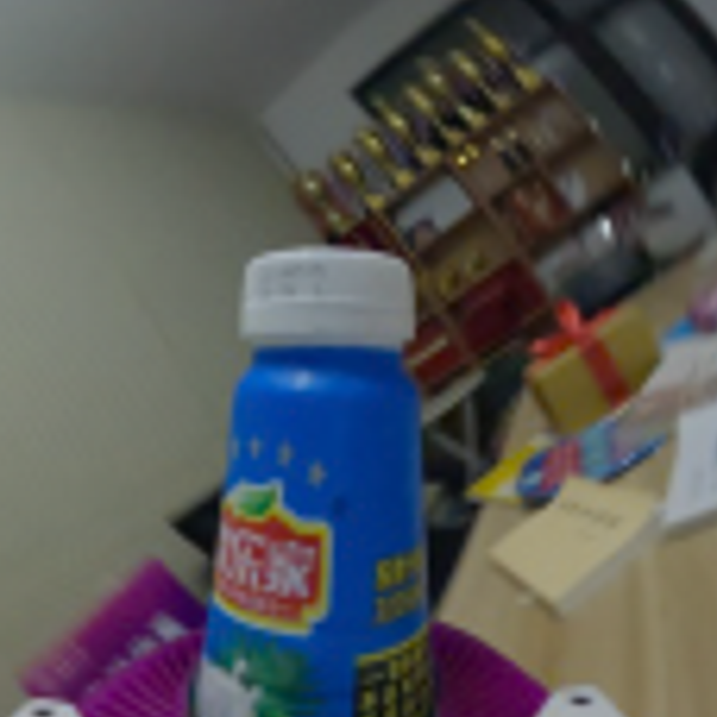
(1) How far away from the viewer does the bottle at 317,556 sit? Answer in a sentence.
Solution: The depth of the bottle at 317,556 is 87 mm.
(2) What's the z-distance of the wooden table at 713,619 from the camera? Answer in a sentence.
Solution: The camera depth at the wooden table at 713,619 is 277 mm.
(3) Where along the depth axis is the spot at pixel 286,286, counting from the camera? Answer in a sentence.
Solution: Measured from the camera, the spot at pixel 286,286 is 96 mm away.
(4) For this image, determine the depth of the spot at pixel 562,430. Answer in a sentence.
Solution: The camera depth at the spot at pixel 562,430 is 803 mm.
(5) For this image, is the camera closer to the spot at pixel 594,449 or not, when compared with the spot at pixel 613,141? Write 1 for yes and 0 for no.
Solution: 1
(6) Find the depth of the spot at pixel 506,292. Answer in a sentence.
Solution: From where the picture was taken, the spot at pixel 506,292 is about 3184 mm away.
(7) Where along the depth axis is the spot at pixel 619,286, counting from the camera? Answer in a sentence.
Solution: The estimated depth of the spot at pixel 619,286 from the camera is 2475 mm.
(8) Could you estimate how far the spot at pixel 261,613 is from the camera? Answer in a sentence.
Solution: The range from the camera to the spot at pixel 261,613 is 88 mm.
